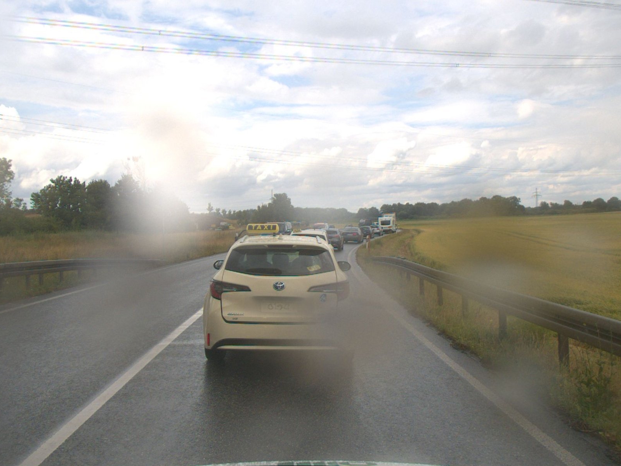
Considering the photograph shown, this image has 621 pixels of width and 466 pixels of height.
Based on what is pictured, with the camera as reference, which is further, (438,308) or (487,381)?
(438,308)

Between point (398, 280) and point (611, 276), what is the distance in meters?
13.6

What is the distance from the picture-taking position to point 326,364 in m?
6.86

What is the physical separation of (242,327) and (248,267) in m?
0.70

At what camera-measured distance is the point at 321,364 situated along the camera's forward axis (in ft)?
21.4

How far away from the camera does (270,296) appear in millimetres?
6391

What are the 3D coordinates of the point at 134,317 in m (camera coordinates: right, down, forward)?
(-3.09, 1.40, 10.89)

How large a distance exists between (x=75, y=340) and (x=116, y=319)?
226 cm

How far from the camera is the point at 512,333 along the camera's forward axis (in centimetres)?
869

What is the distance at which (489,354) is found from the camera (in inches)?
300

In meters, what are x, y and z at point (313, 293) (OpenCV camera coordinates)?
(0.03, 0.58, 6.34)

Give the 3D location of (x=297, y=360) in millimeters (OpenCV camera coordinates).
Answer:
(-153, 1400, 7242)

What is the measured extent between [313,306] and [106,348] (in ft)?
10.6

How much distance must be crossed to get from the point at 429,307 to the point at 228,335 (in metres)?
6.09

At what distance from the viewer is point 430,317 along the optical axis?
36.2 feet

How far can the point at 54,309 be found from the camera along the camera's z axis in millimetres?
12054

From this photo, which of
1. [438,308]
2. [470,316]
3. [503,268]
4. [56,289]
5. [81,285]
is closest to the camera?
[470,316]

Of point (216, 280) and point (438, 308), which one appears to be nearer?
point (216, 280)

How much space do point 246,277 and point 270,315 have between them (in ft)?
1.46

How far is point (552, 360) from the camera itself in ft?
23.0

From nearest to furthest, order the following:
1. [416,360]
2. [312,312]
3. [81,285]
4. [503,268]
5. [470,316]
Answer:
[312,312] → [416,360] → [470,316] → [81,285] → [503,268]

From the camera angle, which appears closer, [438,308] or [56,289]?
[438,308]

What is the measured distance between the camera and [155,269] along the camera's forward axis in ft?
77.5
